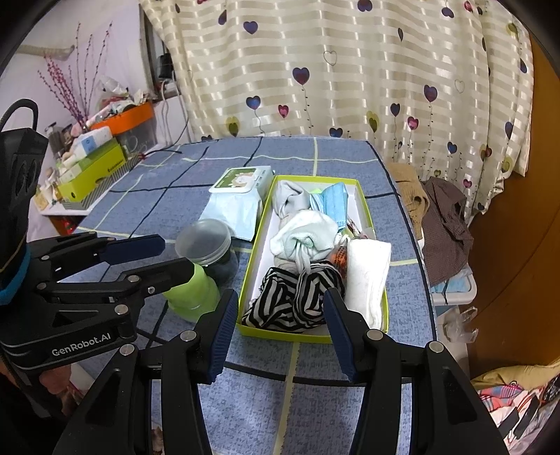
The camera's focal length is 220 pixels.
How long would a straight line from the white towel roll at pixel (367,273) to the heart-print curtain at pixel (350,70) be? Tell me briefly. -> Roughly 64.7 cm.
How long would a straight line from the green dome at pixel (192,290) to the striped sock at pixel (297,297) be? Tell me briefly. -> Roughly 10.4 cm.
How long would a straight line from the grey sock at pixel (288,196) to the blue face mask at pixel (330,199) be? Tell me briefly. -> Roughly 6.0 cm.
